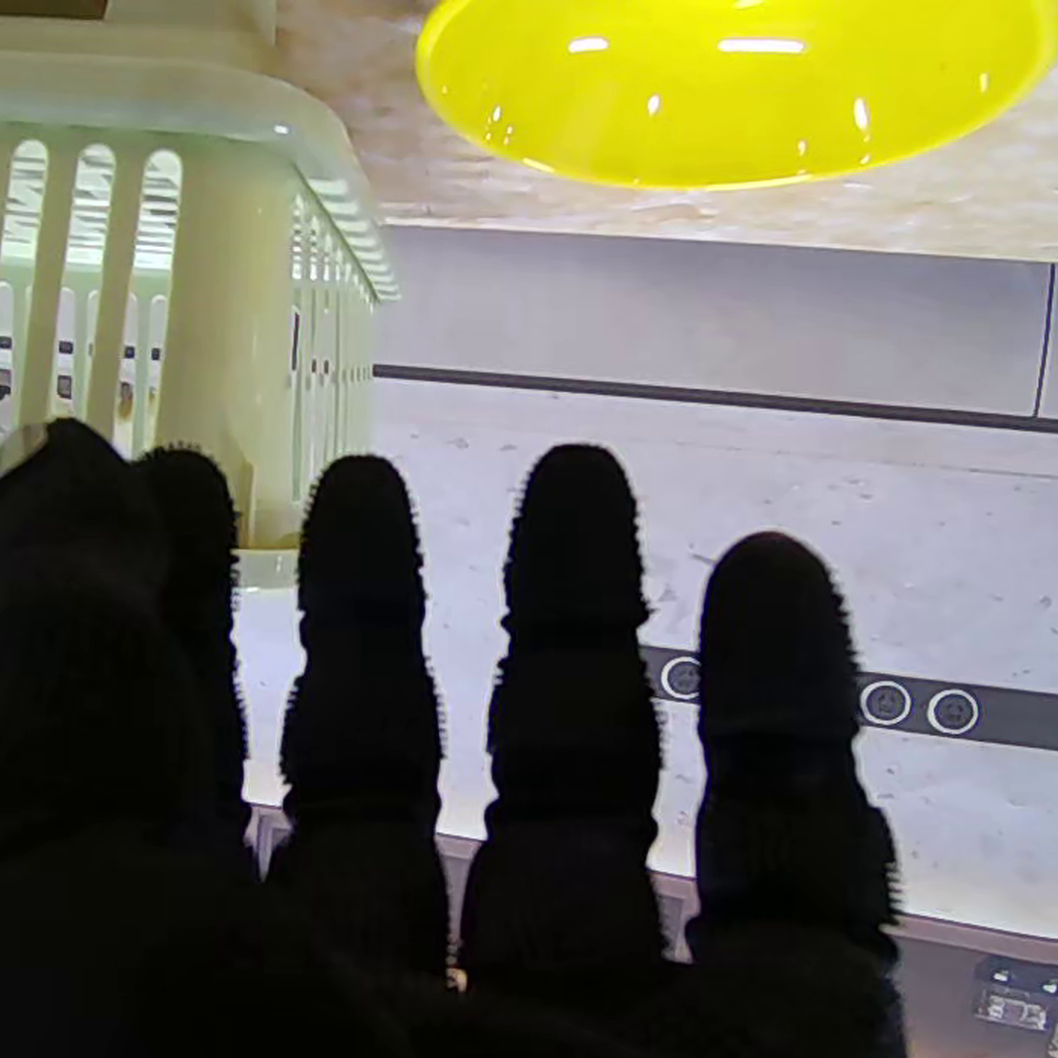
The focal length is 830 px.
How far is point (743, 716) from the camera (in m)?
0.098
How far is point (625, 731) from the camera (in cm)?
10.0
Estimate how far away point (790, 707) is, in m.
0.096
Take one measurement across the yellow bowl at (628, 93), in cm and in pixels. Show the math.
Real span ~ 14.3 cm
Edge pixels: (426, 94), (1023, 94)
Apparent span = 1023 - 426 = 597 px
